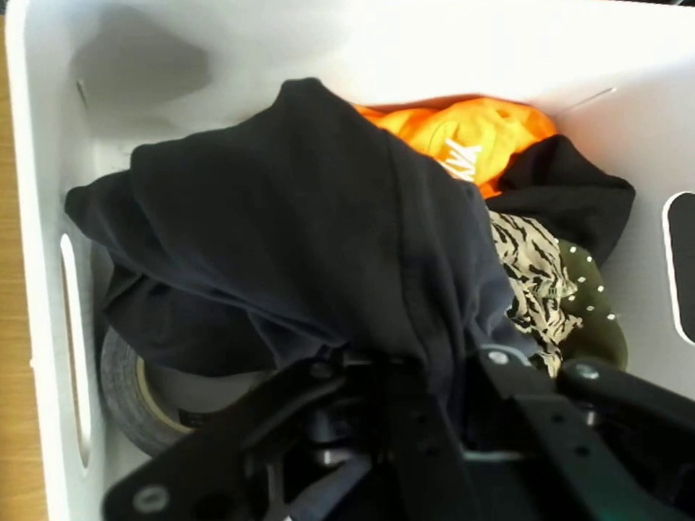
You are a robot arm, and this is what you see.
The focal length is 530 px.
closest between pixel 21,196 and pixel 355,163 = pixel 355,163
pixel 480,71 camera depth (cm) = 32.6
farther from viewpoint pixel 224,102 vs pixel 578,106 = pixel 578,106
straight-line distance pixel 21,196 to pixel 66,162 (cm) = 5.9
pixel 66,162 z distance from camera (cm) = 23.0
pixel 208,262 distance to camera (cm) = 13.8
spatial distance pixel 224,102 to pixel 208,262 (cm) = 19.6
